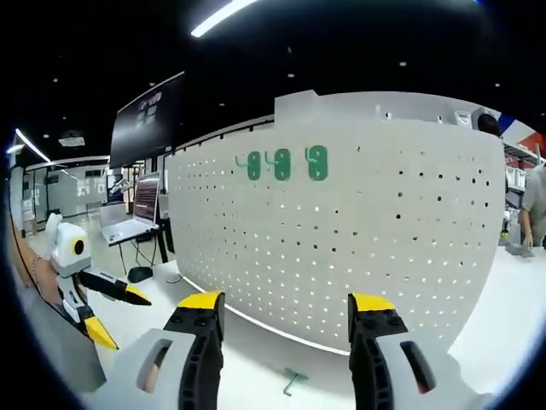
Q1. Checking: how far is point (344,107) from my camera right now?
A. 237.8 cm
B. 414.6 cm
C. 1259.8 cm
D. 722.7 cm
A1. A.

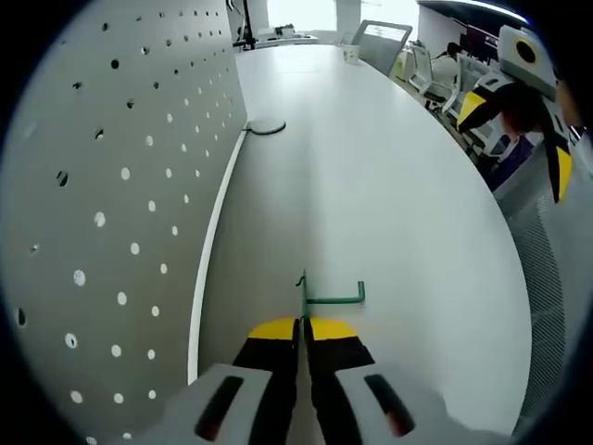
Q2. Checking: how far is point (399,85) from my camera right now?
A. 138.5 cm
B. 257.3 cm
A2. B.

